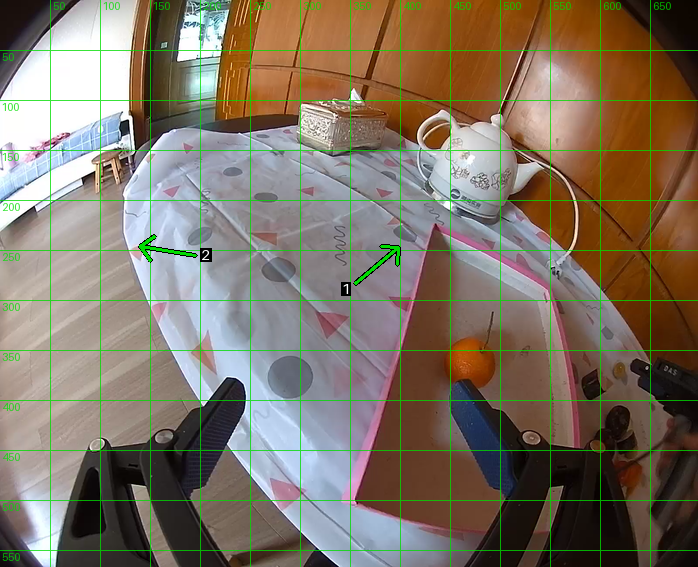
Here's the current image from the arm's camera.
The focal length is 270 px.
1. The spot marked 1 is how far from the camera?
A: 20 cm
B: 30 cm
B
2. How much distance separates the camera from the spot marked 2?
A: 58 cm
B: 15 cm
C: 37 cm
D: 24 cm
D
